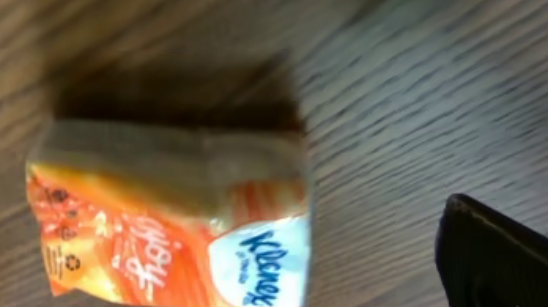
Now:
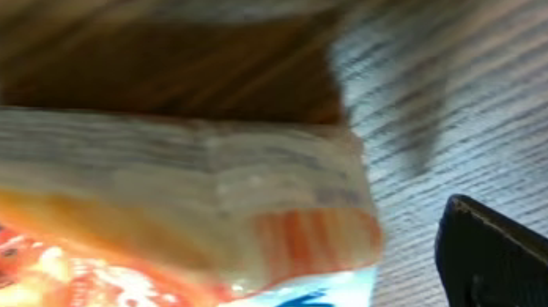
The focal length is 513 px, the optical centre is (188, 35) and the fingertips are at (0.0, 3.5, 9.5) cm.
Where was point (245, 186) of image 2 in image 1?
[225, 167]
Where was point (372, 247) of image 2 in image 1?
[299, 204]
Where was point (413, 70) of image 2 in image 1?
[342, 92]
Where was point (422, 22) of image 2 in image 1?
[343, 59]
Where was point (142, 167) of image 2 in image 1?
[158, 155]
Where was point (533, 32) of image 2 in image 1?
[421, 62]
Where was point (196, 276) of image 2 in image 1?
[188, 222]
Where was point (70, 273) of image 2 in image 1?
[112, 228]
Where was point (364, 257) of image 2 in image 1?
[295, 210]
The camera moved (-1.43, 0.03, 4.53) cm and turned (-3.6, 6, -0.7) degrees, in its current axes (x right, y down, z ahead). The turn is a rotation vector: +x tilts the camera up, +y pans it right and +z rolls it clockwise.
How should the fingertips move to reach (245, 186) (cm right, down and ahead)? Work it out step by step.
Match in image 1: (225, 167)
Lens distortion: small
Without the rotation = (225, 167) rotated by (3.6, -6, 0.7) degrees = (170, 133)
Disparity in x = 170 − 245 = -75 px
Pixels from centre = 170 − 188 = -18 px
Depth = (focal length × move right − pixels from centre × move ahead) / disparity = (513 × (-1.43) − (-18) × 4.53) / (-75) = (-733.59 − (-81.54)) / (-75) = -652.05 / (-75) = 8.7 cm
Right of the camera = (x − centre x) × depth / focal length = (245 − 188) × 8.7 / 513 = 1.0 cm
Down from the camera = (y − centre y) × depth / focal length = (186 − 35) × 8.7 / 513 = 2.6 cm
From the fingertips = (right, down, depth) − fingertips = (1.0, 2.6, 8.7) − (0.0, 3.5, 9.5) = (1.0, -0.9, -0.8) cm
Would closing now pinch that exact spot? maybe
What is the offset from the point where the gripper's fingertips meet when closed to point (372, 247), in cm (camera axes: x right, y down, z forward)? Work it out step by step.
Match in image 1: (299, 204)
Lens distortion: small
Without the rotation = (299, 204) rotated by (3.6, -6, 0.7) degrees = (241, 167)
Disparity in x = 241 − 372 = -131 px
Pixels from centre = 241 − 188 = 53 px
Depth = (focal length × move right − pixels from centre × move ahead) / disparity = (513 × (-1.43) − 53 × 4.53) / (-131) = (-733.59 − 240.09) / (-131) = -973.68 / (-131) = 7.4 cm
Right of the camera = (x − centre x) × depth / focal length = (372 − 188) × 7.4 / 513 = 2.7 cm
Down from the camera = (y − centre y) × depth / focal length = (247 − 35) × 7.4 / 513 = 3.1 cm
From the fingertips = (right, down, depth) − fingertips = (2.7, 3.1, 7.4) − (0.0, 3.5, 9.5) = (2.7, -0.4, -2.1) cm
Would closing now pinch that exact spot? maybe
